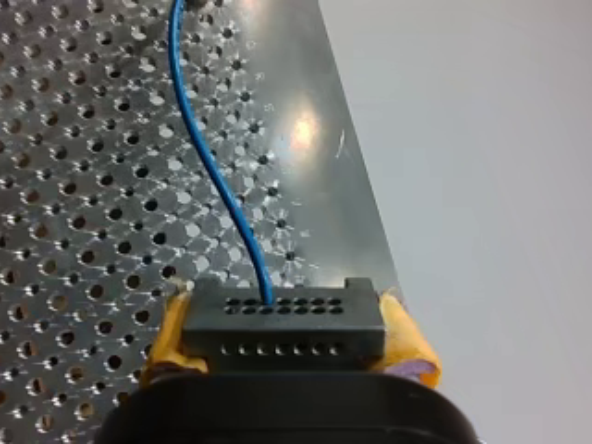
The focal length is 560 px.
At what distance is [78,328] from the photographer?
0.29 m

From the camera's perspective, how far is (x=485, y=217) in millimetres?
371

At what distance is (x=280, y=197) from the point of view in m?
0.33

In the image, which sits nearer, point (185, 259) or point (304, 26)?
point (185, 259)

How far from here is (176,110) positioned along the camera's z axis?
324mm

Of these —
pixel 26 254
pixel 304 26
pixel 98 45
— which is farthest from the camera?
pixel 304 26

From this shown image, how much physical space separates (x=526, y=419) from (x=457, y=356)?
2.44 inches

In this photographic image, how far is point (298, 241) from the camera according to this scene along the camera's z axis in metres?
0.33

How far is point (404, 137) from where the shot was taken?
0.36 meters

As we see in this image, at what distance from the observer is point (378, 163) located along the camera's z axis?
35.7 cm

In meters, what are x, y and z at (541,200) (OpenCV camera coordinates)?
(0.165, -0.014, 0.385)

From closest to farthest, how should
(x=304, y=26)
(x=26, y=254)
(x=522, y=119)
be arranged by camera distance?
1. (x=26, y=254)
2. (x=304, y=26)
3. (x=522, y=119)

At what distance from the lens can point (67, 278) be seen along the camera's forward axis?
11.69 inches

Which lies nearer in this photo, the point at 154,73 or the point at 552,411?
the point at 154,73

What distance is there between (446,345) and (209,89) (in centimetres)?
21.4

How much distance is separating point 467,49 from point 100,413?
325mm

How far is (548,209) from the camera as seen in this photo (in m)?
0.39

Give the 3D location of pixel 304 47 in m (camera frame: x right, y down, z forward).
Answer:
(0.005, -0.108, 0.349)

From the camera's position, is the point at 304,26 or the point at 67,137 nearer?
the point at 67,137

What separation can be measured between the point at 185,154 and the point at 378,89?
134 millimetres

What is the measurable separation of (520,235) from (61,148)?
0.958ft

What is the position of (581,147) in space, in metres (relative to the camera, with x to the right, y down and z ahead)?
(0.199, -0.052, 0.399)

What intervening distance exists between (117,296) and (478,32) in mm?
295
